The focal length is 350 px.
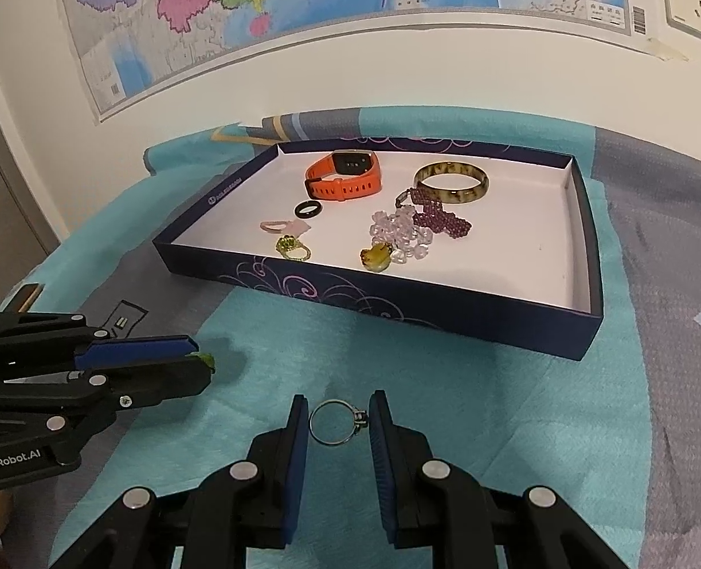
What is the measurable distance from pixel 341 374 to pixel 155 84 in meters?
0.59

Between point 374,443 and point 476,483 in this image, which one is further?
point 374,443

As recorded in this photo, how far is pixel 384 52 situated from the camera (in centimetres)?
32.2

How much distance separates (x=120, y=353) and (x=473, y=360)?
0.535 ft

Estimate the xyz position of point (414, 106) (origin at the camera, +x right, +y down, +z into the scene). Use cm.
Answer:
(7.0, -19.6, 34.6)

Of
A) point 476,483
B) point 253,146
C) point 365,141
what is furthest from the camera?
point 253,146

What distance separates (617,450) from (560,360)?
0.05 m

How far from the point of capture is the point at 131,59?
43.8cm

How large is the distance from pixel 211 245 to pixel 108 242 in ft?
0.65

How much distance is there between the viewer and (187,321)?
0.701 feet

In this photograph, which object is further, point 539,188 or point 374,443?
point 539,188

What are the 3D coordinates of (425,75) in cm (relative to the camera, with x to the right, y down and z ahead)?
(8.1, -22.5, 32.3)

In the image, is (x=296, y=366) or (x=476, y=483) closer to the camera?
(x=476, y=483)

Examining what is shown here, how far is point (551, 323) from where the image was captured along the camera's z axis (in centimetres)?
13.5

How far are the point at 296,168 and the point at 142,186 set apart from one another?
1.033ft

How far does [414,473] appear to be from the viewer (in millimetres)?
76

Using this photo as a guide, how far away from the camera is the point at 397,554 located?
0.10 meters

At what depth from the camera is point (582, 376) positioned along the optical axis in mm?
135

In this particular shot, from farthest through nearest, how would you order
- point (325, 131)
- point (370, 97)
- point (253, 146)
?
point (253, 146) > point (325, 131) > point (370, 97)

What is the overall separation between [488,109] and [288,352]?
1.019 ft

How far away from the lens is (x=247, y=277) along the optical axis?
8.48 inches

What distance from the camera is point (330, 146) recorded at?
1.105ft

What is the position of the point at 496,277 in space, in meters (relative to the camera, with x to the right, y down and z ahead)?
(0.084, -0.005, 0.192)
